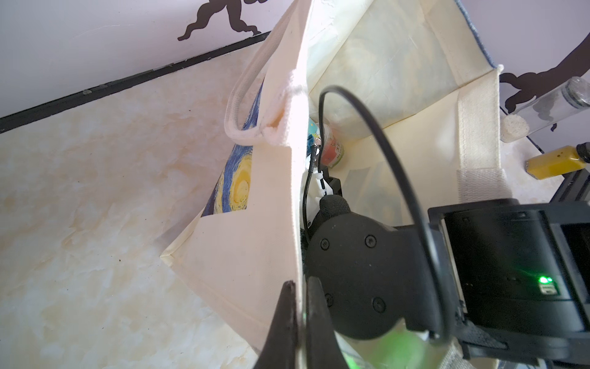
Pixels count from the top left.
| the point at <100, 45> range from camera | 14 in |
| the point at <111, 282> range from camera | 11 in |
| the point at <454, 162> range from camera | 8 in |
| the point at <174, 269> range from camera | 12 in |
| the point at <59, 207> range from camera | 12 in |
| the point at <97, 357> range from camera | 10 in |
